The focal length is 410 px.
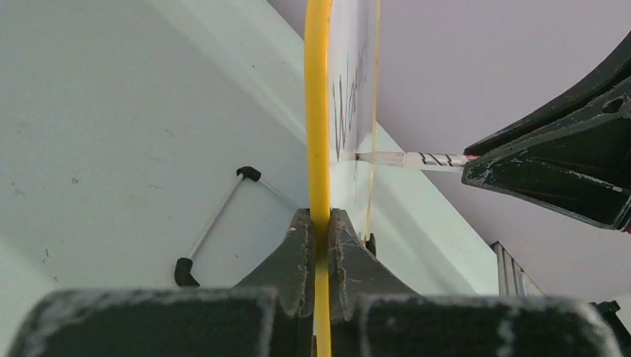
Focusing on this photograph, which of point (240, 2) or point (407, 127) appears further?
point (407, 127)

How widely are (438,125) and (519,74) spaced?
169 mm

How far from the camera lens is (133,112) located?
0.348 m

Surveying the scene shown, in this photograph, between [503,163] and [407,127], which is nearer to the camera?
[503,163]

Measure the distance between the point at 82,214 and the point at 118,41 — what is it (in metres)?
0.208

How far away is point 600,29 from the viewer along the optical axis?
0.637 meters

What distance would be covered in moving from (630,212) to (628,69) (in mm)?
71

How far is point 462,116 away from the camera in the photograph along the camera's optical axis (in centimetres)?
76.3

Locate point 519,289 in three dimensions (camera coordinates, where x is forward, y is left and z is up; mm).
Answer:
(735, -375, -204)

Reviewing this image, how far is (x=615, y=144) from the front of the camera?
0.639ft

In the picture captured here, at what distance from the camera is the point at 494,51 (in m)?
0.706

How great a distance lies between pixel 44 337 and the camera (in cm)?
3.3

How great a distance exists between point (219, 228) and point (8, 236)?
0.459 feet

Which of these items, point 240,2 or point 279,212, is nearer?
point 279,212

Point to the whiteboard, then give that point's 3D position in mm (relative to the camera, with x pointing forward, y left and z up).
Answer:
[318, 82], at (111, -1, 26)

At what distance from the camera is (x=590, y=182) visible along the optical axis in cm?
20.7

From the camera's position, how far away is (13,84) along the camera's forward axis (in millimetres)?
287

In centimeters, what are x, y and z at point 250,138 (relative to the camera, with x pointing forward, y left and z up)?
(44.3, 7.0, 4.4)
